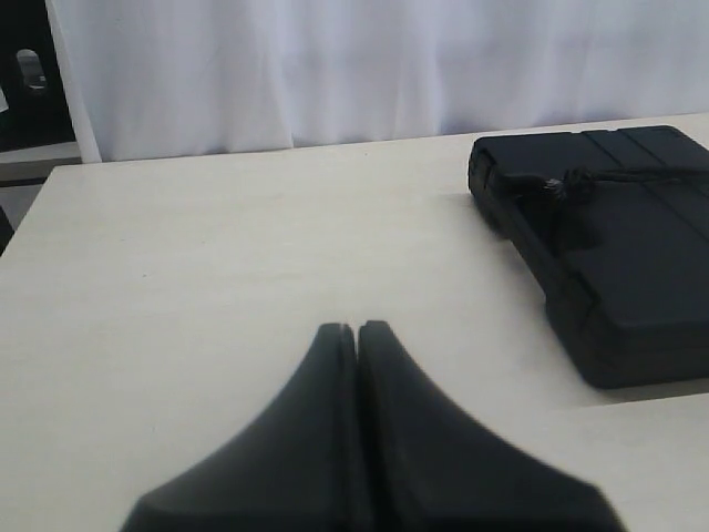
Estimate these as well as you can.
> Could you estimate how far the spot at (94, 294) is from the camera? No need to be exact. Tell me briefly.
Depth: 444 mm.
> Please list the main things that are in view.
Table, black case, white curtain, gripper fingers
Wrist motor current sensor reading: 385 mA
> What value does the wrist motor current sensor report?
The wrist motor current sensor reports 385 mA.
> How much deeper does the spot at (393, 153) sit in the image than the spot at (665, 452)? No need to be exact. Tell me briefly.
Close to 349 mm.
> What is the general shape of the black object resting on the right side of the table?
It is a flat, rectangular box shape with rounded corners.
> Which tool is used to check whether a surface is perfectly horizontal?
A spirit level
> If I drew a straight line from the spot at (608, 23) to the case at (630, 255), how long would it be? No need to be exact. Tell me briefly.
About 421 mm, straight-line.
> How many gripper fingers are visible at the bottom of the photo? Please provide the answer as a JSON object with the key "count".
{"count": 2}
